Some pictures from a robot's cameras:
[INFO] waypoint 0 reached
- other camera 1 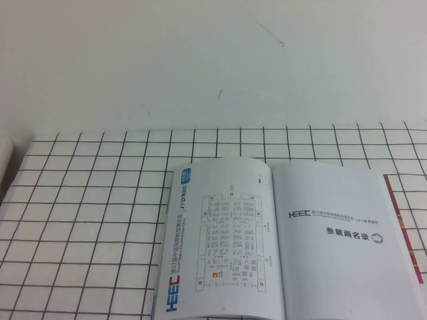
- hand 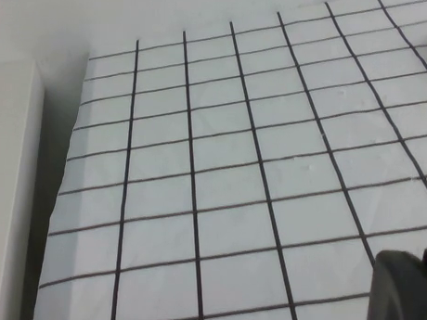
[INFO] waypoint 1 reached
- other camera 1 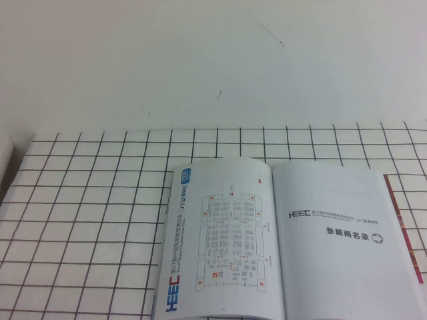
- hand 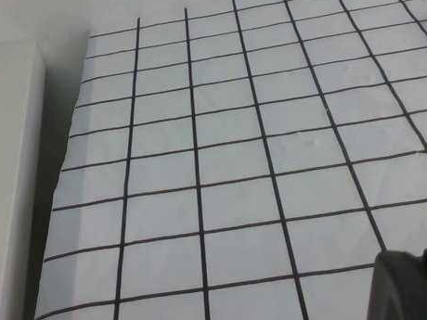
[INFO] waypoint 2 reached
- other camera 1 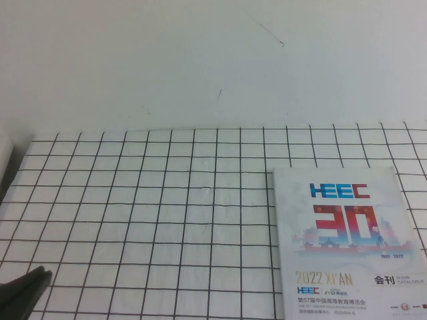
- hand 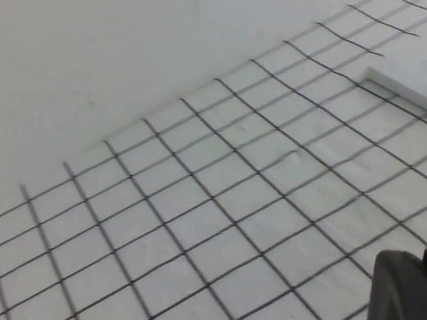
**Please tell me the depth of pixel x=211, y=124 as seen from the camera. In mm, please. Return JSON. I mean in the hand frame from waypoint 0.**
{"answer_mm": 458}

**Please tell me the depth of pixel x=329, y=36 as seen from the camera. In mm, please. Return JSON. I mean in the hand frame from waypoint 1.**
{"answer_mm": 496}

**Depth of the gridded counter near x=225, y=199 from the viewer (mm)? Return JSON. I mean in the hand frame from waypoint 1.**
{"answer_mm": 367}

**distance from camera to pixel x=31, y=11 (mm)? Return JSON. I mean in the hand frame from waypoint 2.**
{"answer_mm": 494}

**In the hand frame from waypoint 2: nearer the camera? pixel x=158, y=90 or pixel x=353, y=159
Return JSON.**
{"answer": "pixel x=353, y=159"}

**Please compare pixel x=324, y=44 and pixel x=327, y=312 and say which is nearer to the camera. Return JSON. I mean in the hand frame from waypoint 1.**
{"answer": "pixel x=327, y=312"}

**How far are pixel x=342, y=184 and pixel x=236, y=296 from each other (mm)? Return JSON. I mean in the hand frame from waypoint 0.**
{"answer_mm": 111}

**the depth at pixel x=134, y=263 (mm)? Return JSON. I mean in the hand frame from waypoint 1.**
{"answer_mm": 339}

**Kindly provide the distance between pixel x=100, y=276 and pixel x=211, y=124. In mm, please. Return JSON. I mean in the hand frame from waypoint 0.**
{"answer_mm": 164}

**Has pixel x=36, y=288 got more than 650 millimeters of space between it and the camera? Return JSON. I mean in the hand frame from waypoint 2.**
{"answer": false}

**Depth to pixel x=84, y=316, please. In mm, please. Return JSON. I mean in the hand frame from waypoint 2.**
{"answer_mm": 447}

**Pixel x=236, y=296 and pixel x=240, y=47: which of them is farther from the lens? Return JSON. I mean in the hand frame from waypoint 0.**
{"answer": "pixel x=240, y=47"}

